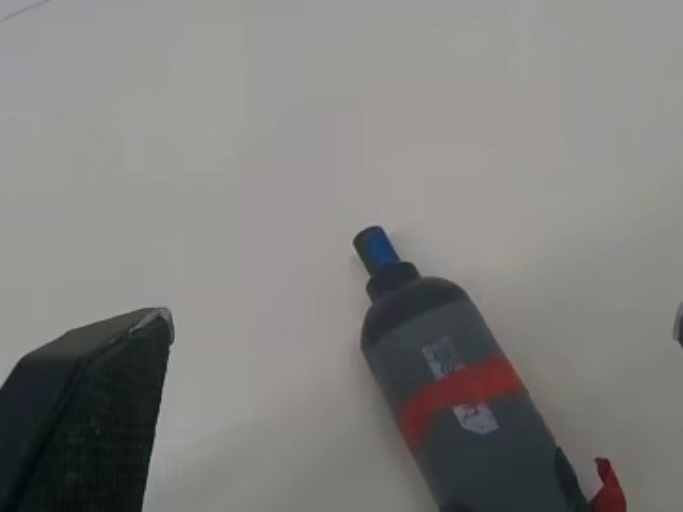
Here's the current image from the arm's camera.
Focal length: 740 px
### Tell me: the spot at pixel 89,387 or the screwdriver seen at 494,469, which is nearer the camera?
spot at pixel 89,387

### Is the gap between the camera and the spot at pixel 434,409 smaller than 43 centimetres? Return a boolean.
True

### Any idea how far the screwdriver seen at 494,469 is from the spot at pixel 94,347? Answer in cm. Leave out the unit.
11.6

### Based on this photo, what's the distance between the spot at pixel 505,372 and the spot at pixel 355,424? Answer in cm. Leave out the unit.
4.5

